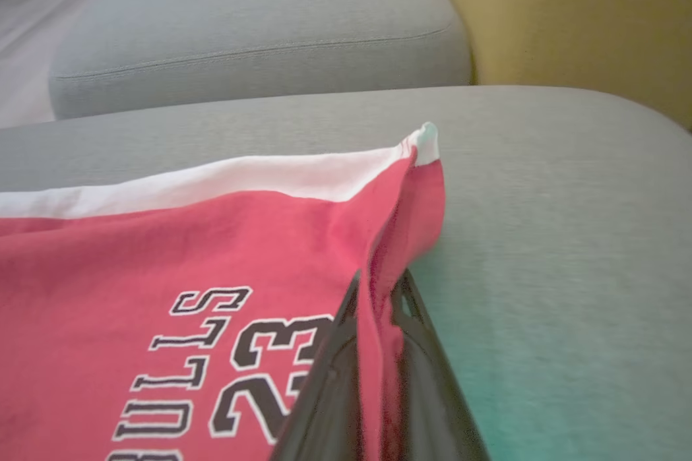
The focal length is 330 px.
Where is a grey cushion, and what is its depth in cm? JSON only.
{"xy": [170, 44], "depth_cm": 38.5}
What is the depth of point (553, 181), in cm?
19.6
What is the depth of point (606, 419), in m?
0.121
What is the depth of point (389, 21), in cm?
40.5
